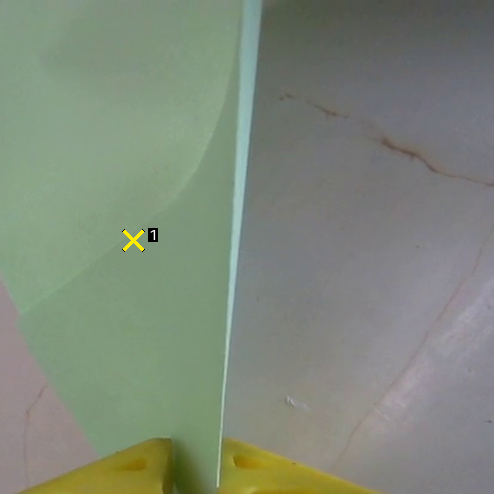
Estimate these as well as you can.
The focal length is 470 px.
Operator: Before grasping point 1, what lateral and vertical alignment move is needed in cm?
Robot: 1.3 centimetres left; 3.5 centimetres up
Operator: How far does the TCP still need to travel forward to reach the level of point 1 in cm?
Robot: 3.3 centimetres
